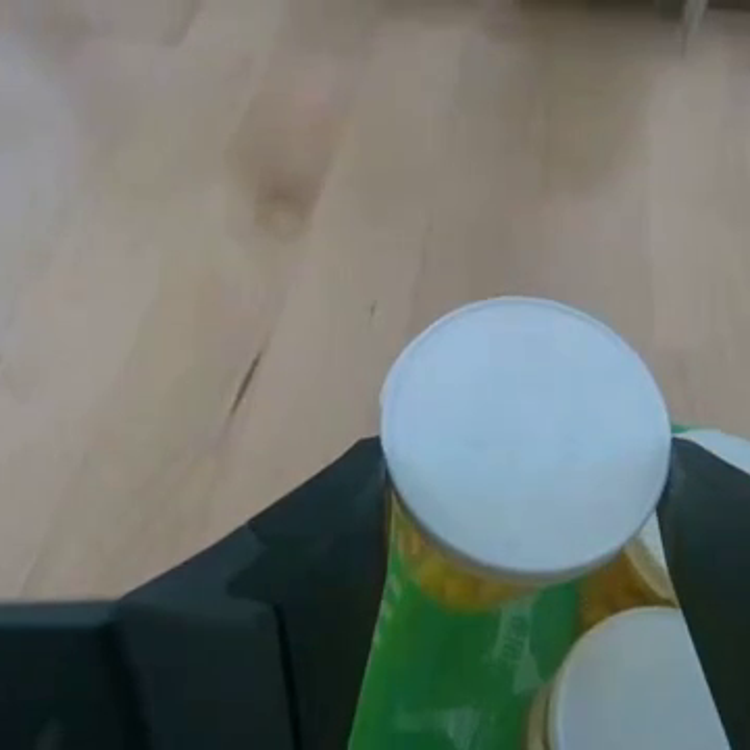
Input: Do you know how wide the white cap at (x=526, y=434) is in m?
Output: 0.04 metres.
